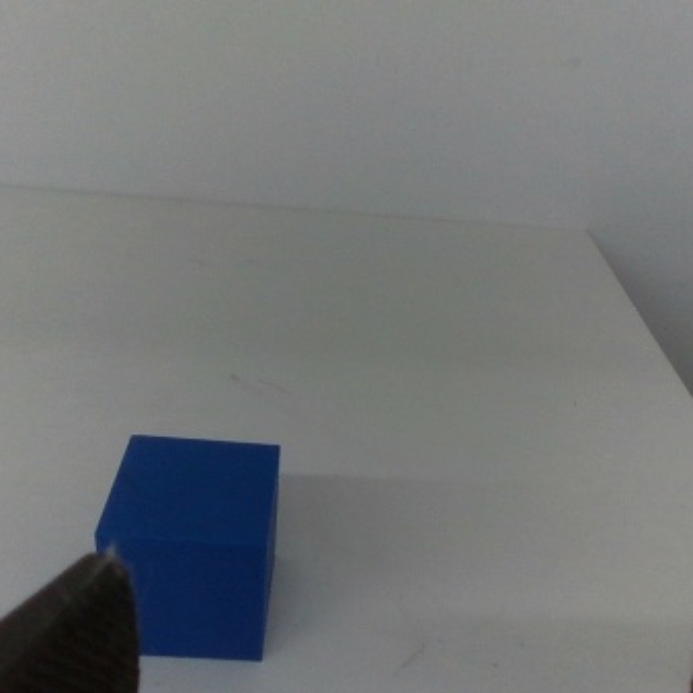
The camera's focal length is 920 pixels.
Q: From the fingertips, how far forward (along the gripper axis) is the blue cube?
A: 0.134 m
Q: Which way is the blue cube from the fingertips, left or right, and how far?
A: 0.058 m to the left
